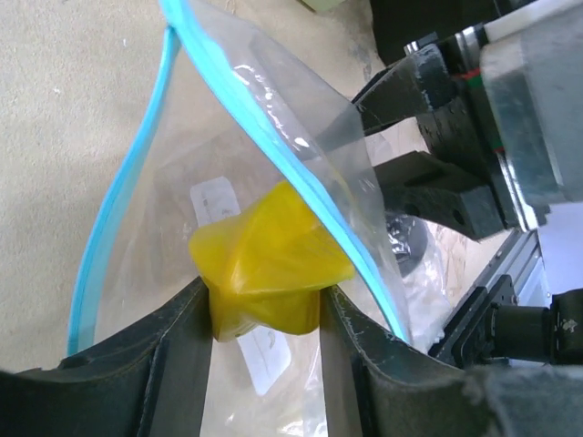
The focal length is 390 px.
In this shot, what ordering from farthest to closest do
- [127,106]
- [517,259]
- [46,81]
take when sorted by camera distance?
[517,259] → [127,106] → [46,81]

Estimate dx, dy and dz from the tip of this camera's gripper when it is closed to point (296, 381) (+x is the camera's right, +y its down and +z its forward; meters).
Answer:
(0.012, 0.082, 0.109)

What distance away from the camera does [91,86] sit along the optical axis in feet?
0.61

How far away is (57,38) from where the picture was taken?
17.7 centimetres

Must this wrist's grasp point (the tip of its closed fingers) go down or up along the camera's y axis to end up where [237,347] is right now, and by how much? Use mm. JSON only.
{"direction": "down", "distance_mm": 50}

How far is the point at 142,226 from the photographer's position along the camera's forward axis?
7.68 inches

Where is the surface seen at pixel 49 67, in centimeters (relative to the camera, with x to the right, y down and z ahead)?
(-10.8, -6.7, 17.3)

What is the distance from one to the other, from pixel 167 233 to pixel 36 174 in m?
0.07

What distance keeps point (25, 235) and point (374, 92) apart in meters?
0.16

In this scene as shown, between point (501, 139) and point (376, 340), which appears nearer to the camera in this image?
point (376, 340)

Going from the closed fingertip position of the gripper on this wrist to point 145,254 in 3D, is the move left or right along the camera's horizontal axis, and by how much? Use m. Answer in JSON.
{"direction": "left", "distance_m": 0.064}

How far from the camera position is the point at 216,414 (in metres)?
0.21

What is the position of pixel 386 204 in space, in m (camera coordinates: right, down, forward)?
(0.048, -0.007, 0.201)

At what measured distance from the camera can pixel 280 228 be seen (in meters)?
0.13

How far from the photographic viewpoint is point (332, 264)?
0.13 m

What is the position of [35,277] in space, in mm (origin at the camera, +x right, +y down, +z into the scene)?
(-106, 24, 160)

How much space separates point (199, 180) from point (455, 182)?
135mm

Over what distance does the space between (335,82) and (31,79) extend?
0.22 m

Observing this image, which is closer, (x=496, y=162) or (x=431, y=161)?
(x=496, y=162)

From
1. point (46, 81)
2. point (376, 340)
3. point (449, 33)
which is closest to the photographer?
point (376, 340)

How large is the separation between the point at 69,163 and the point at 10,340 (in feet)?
0.25

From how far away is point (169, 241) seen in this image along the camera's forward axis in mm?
205

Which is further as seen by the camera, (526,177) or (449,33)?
(449,33)

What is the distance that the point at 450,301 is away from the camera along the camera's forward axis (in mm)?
436

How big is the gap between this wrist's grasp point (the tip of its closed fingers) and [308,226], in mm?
31

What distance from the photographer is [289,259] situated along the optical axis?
0.414 ft
